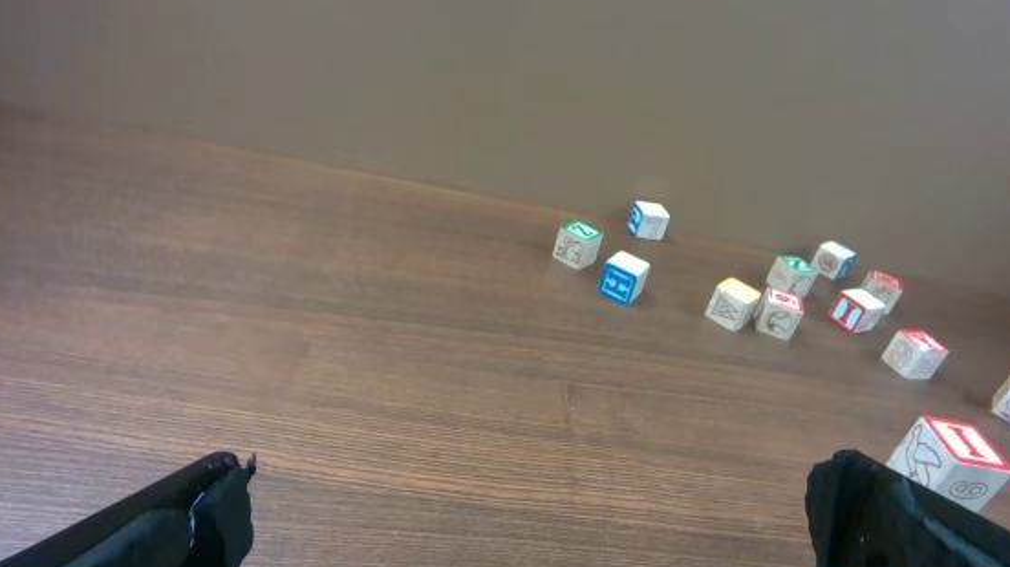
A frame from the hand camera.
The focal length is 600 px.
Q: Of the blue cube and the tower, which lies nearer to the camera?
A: The tower
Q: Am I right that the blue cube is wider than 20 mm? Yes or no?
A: Yes
